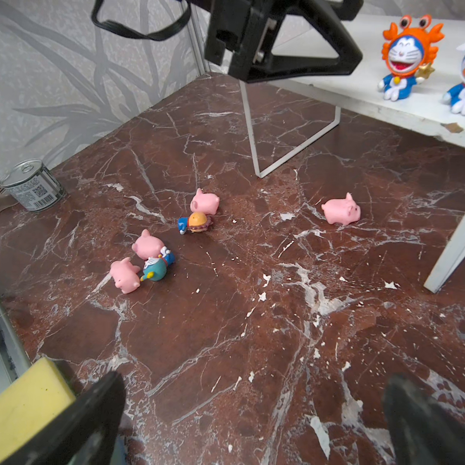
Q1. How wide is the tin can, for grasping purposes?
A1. 9.7cm.

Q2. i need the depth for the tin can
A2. 47.4cm.

